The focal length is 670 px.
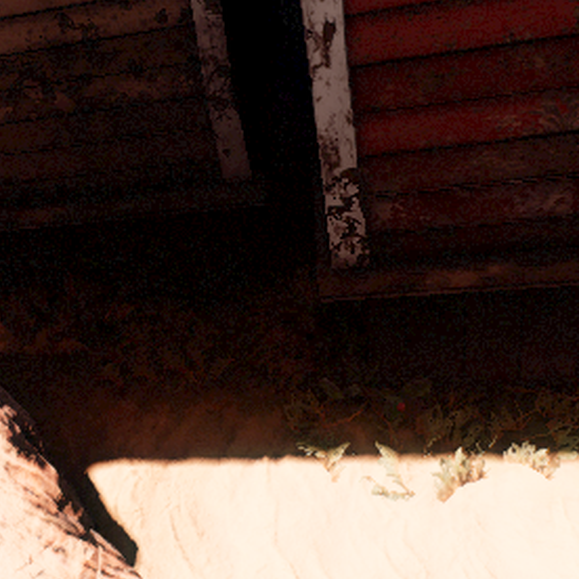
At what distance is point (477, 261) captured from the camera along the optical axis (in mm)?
3312

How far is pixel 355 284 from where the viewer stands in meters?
3.35

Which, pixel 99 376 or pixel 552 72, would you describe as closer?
pixel 552 72

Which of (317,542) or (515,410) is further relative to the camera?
(515,410)

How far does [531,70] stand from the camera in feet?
9.01

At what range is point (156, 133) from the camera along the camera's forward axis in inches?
154

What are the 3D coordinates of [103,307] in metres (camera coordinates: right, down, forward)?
(-1.38, 0.12, 4.82)

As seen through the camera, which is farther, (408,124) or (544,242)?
(544,242)

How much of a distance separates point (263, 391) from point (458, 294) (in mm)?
1307

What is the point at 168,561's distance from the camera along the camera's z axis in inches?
137

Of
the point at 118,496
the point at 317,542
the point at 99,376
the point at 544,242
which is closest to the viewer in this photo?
the point at 544,242

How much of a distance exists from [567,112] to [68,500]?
2.82m

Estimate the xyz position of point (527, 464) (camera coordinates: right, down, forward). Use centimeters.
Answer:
(113, 82, 372)

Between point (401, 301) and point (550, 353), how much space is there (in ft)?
2.81

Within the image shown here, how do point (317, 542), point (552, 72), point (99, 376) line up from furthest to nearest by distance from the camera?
point (99, 376) → point (317, 542) → point (552, 72)

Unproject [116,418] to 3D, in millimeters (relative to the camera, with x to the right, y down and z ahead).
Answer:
(-1091, 775, 4172)

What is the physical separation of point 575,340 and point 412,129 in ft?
5.32

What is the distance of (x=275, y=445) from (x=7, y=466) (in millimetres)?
1465

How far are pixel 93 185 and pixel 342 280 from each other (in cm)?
183

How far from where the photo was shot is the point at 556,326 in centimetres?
379

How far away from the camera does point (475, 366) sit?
4.00 metres

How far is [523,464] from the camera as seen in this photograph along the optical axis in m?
3.72

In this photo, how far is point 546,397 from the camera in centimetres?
399
